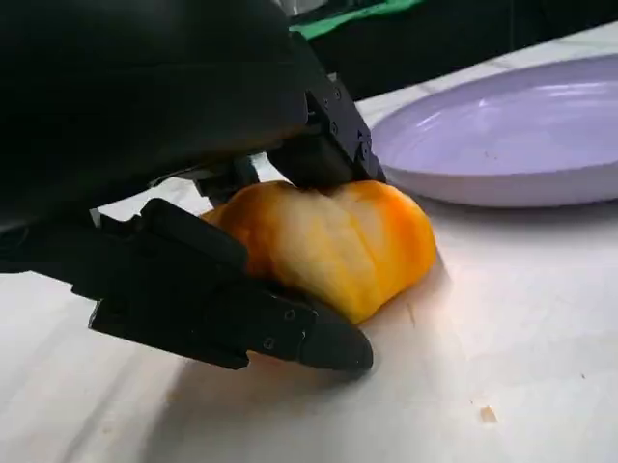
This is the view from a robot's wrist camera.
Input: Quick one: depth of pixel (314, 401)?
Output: Maybe 118 mm.
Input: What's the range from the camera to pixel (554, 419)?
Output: I'd estimate 91 mm.
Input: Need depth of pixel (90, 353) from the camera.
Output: Its depth is about 171 mm.
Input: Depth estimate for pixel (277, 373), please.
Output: Looks like 133 mm.
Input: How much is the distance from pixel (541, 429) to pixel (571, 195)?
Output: Looks like 100 mm.
